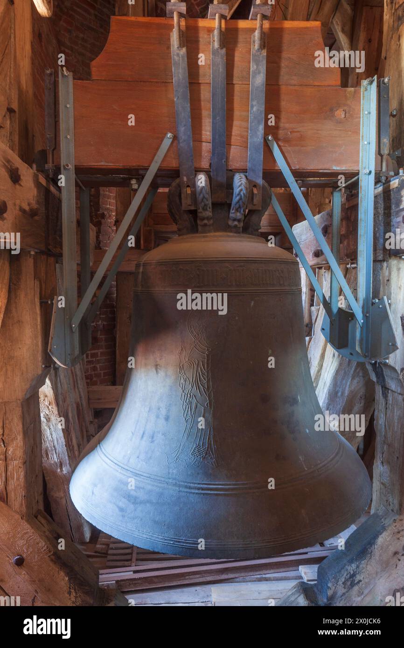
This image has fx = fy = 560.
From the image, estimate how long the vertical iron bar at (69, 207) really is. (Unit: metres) About 1.48 m.
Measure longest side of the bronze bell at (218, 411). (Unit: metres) About 1.59 m.
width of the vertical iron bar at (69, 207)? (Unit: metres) About 0.06 m.
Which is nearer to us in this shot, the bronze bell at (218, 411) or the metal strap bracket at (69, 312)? The bronze bell.
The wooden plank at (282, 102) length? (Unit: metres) About 1.40 m.
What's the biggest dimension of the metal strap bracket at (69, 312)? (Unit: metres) About 1.44 m.
